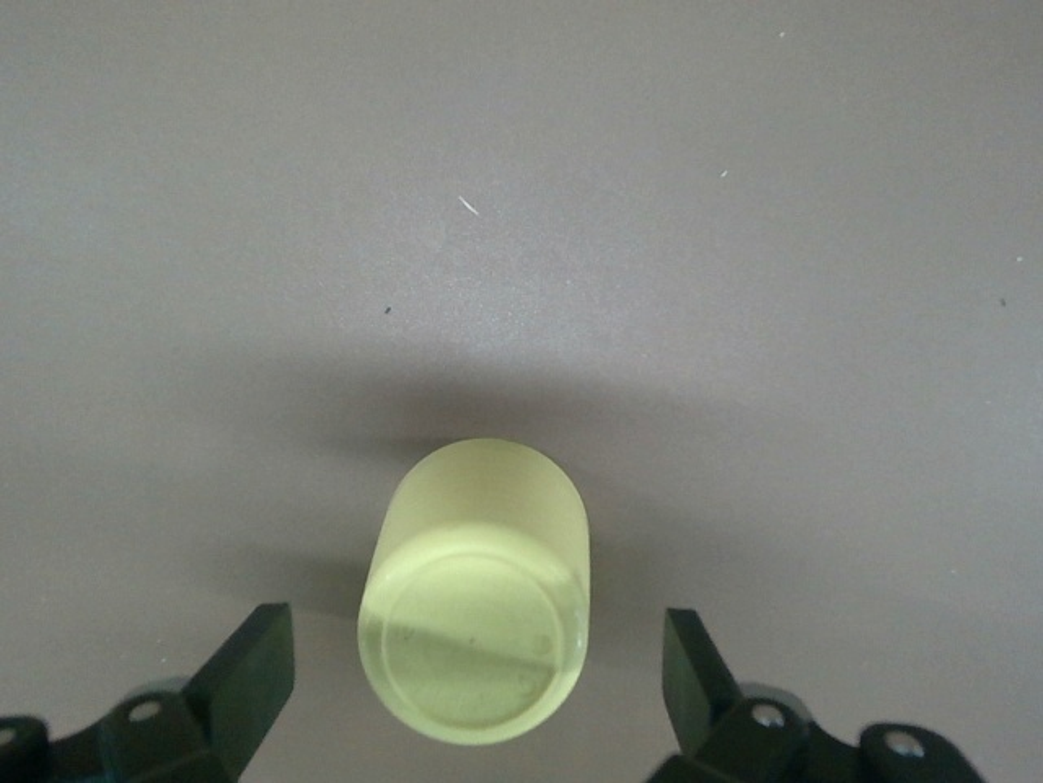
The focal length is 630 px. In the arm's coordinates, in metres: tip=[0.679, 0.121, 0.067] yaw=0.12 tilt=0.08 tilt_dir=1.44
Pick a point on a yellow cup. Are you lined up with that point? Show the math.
Yellow cup: at (478, 591)
Spot straight below the gripper: (484, 623)
Gap right in the image ≈ -0.001 m
Gap up in the image ≈ 0.014 m
Image right, in the arm's axes = (cos(yaw), sin(yaw)) = (cos(0.12), sin(0.12)) = (0.993, 0.120)
Image up, in the arm's axes = (-sin(yaw), cos(yaw)) = (-0.120, 0.993)
Move = gap right × image right + gap up × image up = -0.001 × (0.993, 0.120) + 0.014 × (-0.120, 0.993) = (-0.003, 0.014) m
Target = tip + move = (0.679, 0.121) + (-0.003, 0.014) = (0.676, 0.135) m
Length of the move = √((-0.003)² + 0.014²) = 0.014 m
Lined up (within 0.02 m)? 0.014 < 0.02, so yes
